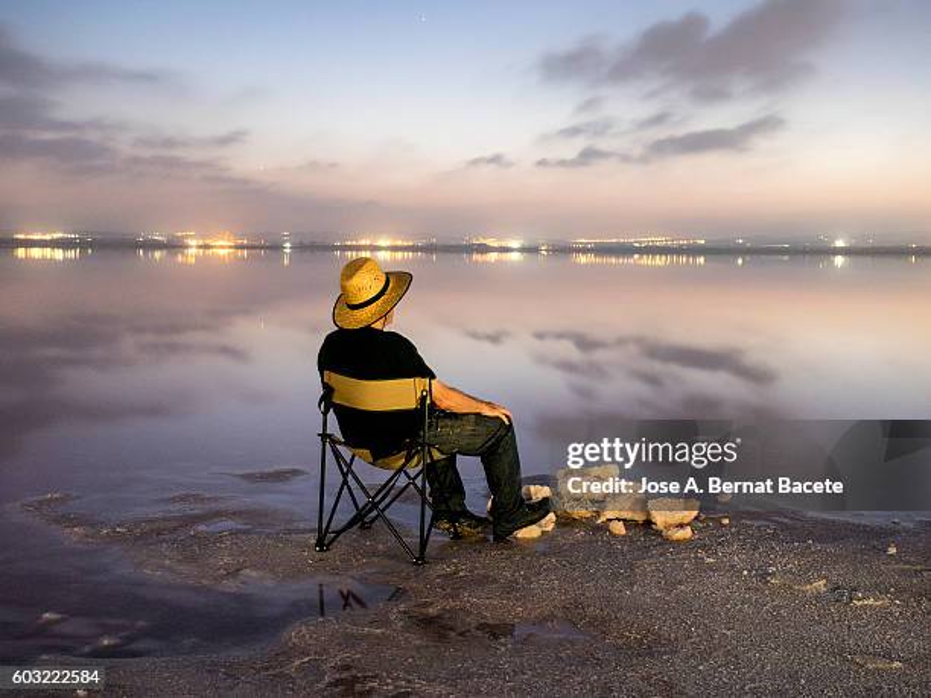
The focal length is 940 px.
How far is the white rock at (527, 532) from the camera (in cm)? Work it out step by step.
Edge pixels: (512, 536), (542, 529)
Real size ≈ 18.8 cm
Size in pixels = √((542 - 512)² + (536 - 529)²) = 31 px
Distance from the camera = focal length · real size / size in pixels = 940 · 18.8 / 31 = 570.1 cm
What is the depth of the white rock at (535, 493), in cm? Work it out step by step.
Edge pixels: (522, 493), (552, 491)
Real size ≈ 19.9 cm
Size in pixels = √((552 - 522)² + (493 - 491)²) = 30 px
Distance from the camera = focal length · real size / size in pixels = 940 · 19.9 / 30 = 623.5 cm
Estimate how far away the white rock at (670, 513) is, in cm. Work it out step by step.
Edge pixels: (648, 513), (699, 508)
Real size ≈ 32.1 cm
Size in pixels = √((699 - 648)² + (513 - 508)²) = 51 px
Distance from the camera = focal length · real size / size in pixels = 940 · 32.1 / 51 = 591.6 cm
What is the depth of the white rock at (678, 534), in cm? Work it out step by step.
Edge pixels: (662, 536), (693, 532)
Real size ≈ 18.2 cm
Size in pixels = √((693 - 662)² + (536 - 532)²) = 31 px
Distance from the camera = focal length · real size / size in pixels = 940 · 18.2 / 31 = 551.9 cm
